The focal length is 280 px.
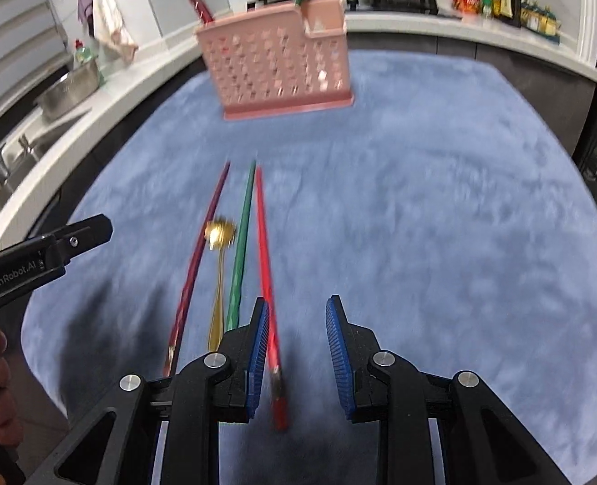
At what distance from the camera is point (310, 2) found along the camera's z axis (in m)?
0.264

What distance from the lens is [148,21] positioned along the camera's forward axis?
59.4 cm

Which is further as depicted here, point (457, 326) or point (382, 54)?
point (382, 54)

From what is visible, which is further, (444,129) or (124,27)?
(124,27)

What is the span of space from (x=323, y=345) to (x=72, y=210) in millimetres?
481

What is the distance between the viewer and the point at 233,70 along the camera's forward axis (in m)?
0.306

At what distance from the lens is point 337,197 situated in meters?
0.246

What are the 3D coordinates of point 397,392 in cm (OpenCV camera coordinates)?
(2.6, 4.0, 6.4)

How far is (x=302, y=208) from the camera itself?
245 millimetres

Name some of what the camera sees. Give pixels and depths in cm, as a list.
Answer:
- red chopstick (266, 272): 20.9 cm

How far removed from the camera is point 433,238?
203 mm

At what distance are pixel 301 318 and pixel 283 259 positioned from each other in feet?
0.168

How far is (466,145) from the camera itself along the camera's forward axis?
0.261 metres

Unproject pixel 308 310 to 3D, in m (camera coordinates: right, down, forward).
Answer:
(0.007, 0.046, 0.190)

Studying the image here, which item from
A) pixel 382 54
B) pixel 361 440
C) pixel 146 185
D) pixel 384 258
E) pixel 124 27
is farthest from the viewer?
pixel 124 27

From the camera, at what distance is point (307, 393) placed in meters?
0.156

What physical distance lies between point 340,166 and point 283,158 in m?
0.064

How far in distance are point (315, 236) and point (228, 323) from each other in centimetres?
9.5
